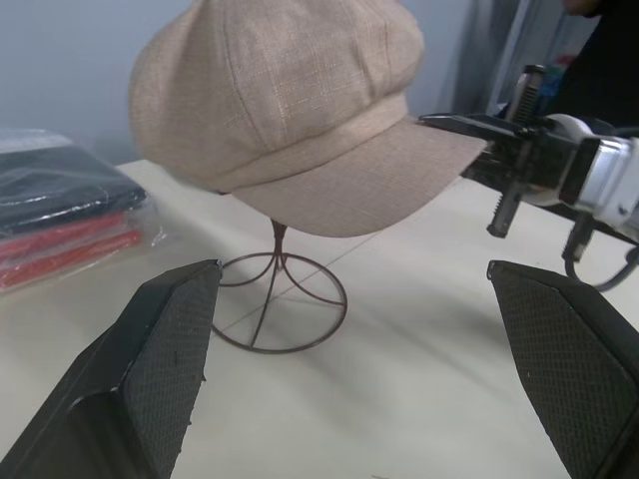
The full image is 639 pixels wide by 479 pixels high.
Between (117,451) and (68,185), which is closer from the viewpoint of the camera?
(117,451)

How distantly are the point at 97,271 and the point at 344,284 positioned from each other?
0.264 meters

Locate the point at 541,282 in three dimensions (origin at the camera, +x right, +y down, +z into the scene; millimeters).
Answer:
(46, 9, 81)

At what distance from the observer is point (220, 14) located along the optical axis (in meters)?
0.205

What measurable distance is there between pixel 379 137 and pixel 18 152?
470 mm

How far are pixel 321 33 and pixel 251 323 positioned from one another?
10.21 inches

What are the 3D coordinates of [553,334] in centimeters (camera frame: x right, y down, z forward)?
(4.6, 1.8, 7.6)

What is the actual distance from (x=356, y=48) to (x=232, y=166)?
0.319 feet

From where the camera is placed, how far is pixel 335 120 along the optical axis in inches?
8.75

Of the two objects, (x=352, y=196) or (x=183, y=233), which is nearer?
(x=352, y=196)

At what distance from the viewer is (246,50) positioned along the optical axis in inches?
7.95

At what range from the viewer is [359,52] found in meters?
0.213

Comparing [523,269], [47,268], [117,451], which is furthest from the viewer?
[47,268]

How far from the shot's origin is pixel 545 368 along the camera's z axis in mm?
79

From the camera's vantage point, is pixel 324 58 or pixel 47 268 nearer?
pixel 324 58

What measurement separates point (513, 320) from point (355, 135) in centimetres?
16.6

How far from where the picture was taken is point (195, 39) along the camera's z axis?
0.218 metres

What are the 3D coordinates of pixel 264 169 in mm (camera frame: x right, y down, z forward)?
(-34, -43, 234)

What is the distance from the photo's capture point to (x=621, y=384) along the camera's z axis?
0.060 metres

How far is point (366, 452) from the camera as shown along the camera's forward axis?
287 mm

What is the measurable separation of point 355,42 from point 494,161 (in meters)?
0.131

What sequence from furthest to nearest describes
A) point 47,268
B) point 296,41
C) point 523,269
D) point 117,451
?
point 47,268 → point 296,41 → point 523,269 → point 117,451

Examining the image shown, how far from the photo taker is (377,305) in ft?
1.367
